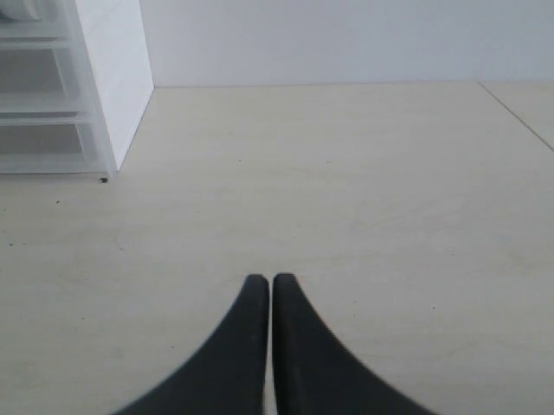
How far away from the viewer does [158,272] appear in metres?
0.35

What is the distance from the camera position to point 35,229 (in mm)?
398

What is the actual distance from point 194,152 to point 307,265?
0.728 ft

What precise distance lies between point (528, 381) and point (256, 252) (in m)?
0.21

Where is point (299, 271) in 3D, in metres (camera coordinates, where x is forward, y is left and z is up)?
(0.356, -0.019, -0.068)

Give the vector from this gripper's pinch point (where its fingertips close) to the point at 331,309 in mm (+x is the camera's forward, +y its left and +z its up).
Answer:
(205, -43, -59)

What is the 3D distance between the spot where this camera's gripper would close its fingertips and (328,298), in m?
0.22

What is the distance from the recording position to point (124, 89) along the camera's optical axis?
501mm

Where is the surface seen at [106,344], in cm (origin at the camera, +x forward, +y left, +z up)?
(30.1, 11.9, -10.8)

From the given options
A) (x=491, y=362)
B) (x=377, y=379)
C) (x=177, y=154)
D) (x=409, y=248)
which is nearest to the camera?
(x=377, y=379)

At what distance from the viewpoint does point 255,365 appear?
73 mm

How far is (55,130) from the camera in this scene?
1.443 ft

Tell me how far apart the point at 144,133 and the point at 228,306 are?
301 mm

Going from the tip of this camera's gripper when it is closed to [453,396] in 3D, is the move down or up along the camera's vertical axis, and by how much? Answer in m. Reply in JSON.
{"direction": "down", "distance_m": 0.099}

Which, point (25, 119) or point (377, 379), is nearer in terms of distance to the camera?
point (377, 379)

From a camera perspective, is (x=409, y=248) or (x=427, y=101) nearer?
(x=409, y=248)

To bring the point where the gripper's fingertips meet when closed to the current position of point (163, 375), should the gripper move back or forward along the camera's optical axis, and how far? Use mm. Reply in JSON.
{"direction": "forward", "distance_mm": 163}

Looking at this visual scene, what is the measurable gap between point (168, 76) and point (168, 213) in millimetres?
307

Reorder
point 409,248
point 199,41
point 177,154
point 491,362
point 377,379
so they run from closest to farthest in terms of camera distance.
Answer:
point 377,379
point 491,362
point 409,248
point 177,154
point 199,41

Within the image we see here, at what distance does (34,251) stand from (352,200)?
0.977 feet

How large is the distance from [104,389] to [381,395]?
26.4cm

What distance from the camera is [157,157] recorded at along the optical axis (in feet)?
1.63

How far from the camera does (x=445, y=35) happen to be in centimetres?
62.4

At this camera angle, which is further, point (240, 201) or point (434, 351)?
point (240, 201)

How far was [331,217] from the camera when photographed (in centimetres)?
41.3

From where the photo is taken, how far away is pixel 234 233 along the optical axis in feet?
1.29

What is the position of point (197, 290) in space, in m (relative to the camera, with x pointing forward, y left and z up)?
(0.340, 0.062, -0.080)
